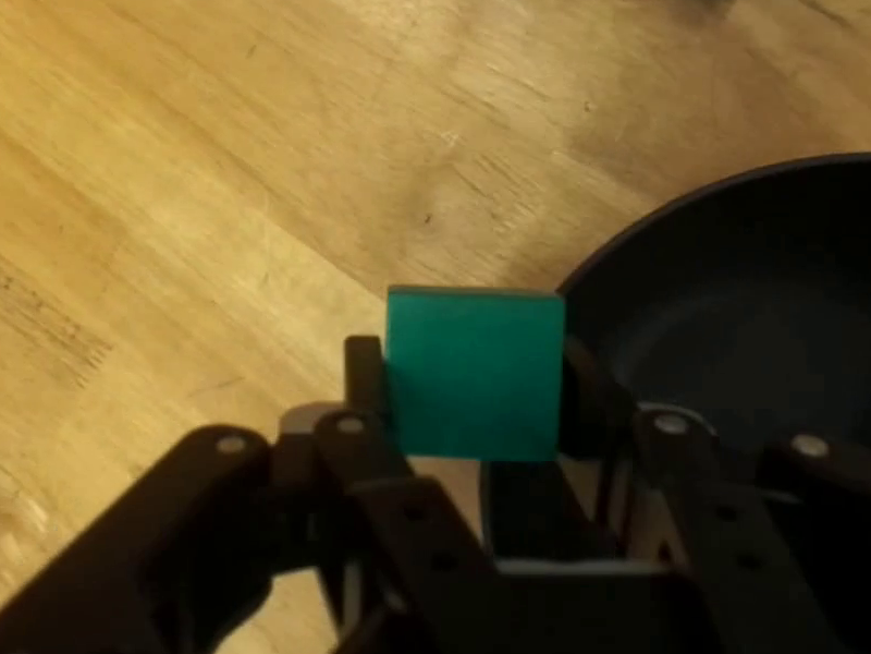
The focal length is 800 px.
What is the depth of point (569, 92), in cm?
26.5
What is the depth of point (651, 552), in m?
0.11
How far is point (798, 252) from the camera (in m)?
0.23
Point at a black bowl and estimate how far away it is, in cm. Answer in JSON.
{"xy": [795, 306], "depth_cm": 24.1}
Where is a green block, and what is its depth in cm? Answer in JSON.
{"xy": [476, 339], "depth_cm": 15.2}
